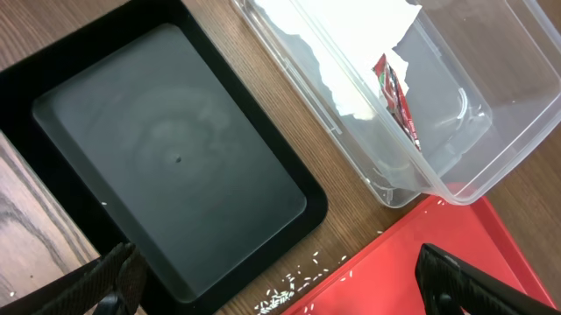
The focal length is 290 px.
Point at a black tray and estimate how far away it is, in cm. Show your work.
Position in the image: (166, 163)
Opposite edges: (68, 36), (257, 274)
Apparent size = sqrt((257 - 68)**2 + (274 - 36)**2) = 304 px
Physical size ~ 28.3 cm
Depth = focal length * physical size / apparent size = 290 * 28.3 / 304 = 27.0 cm
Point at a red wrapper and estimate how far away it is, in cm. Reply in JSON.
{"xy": [398, 106], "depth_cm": 27.3}
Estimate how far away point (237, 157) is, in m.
0.301
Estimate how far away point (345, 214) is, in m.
0.319
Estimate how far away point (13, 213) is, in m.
0.260
